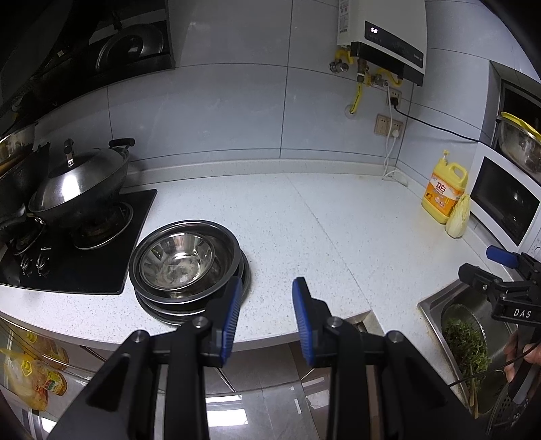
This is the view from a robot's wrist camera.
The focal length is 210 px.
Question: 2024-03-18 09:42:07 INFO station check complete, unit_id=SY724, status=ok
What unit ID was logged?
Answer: SY724

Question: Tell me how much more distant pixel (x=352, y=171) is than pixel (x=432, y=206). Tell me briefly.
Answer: Roughly 20.9 centimetres farther from the camera.

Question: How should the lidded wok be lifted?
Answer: Hold it firmly by its handle and keep it level so the lid doesn't slide off.

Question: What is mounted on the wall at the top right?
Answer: A water heater

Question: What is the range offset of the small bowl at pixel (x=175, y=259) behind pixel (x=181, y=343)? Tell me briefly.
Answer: 27.3 centimetres more distance.

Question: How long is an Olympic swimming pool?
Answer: 50 metres

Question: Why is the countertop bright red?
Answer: The countertop isn't red; it is white with fine speckles.

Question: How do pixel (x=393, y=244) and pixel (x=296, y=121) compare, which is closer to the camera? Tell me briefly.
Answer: Looks like pixel (x=393, y=244).

